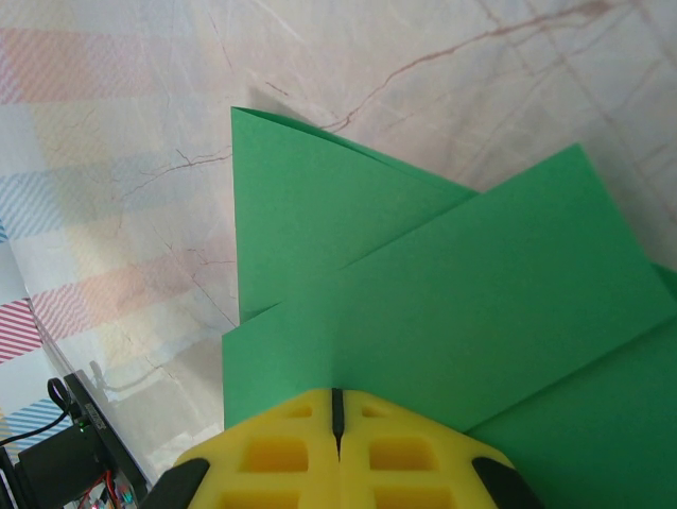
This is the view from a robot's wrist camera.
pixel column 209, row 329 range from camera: 13.7 cm.
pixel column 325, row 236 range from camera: 7.8 cm.
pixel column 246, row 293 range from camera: 10.3 cm.
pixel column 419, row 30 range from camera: 5.5 cm.
